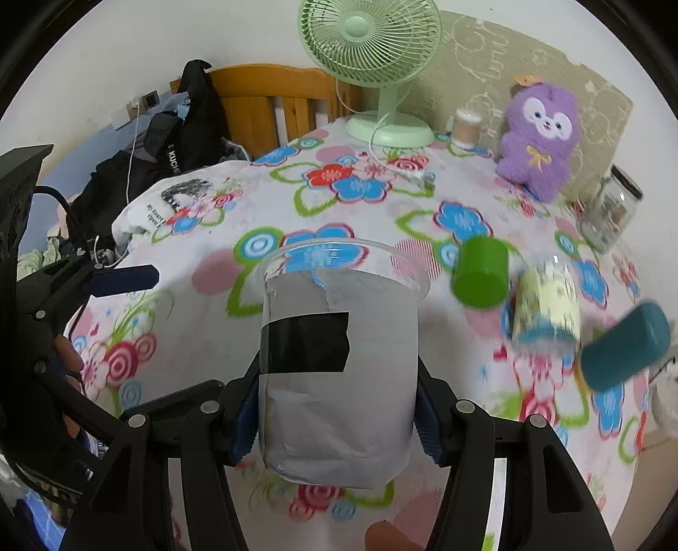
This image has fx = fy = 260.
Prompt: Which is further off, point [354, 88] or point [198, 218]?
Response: point [354, 88]

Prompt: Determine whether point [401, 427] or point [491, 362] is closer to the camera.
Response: point [401, 427]

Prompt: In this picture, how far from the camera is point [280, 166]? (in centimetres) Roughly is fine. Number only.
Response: 36

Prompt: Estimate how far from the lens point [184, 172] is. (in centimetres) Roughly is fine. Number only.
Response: 70

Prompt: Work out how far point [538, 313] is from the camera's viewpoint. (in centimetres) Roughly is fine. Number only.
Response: 15

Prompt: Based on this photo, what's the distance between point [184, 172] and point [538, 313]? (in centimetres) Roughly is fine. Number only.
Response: 96

